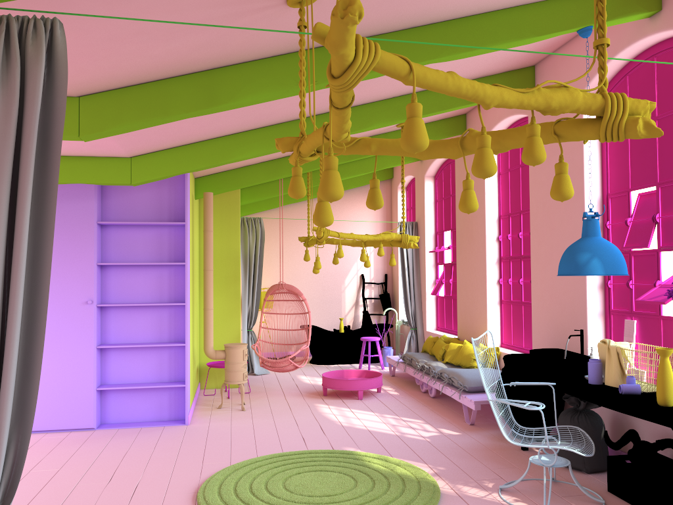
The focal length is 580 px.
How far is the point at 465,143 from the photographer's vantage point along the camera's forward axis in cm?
301

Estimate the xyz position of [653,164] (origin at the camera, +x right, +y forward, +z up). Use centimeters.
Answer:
(281, 516, 84)

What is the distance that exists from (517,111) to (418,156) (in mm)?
4527

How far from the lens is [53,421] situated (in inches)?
254

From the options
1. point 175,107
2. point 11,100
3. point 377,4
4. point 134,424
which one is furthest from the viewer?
point 134,424

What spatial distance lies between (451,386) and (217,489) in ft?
12.0

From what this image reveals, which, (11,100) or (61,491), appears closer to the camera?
(11,100)

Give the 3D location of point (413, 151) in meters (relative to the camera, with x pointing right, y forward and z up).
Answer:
(0.27, 2.05, 0.38)

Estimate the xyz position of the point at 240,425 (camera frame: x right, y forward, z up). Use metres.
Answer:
(-1.11, 6.70, -1.91)

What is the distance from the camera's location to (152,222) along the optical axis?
6727 mm

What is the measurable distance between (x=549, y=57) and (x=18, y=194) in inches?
230

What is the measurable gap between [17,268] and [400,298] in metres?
10.5

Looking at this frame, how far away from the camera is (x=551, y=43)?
19.5 ft

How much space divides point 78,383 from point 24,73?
4.94m

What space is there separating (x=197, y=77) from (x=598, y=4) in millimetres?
2617

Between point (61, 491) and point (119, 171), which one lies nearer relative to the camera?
point (61, 491)

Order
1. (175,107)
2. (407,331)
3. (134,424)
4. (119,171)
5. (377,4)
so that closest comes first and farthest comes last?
(377,4) < (175,107) < (119,171) < (134,424) < (407,331)

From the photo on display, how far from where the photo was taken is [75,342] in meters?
6.52

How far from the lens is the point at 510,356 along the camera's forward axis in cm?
639

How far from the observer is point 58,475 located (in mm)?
5055

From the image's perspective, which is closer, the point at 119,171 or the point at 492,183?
the point at 119,171

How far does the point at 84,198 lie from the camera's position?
21.6 feet

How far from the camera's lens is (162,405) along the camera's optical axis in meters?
6.90
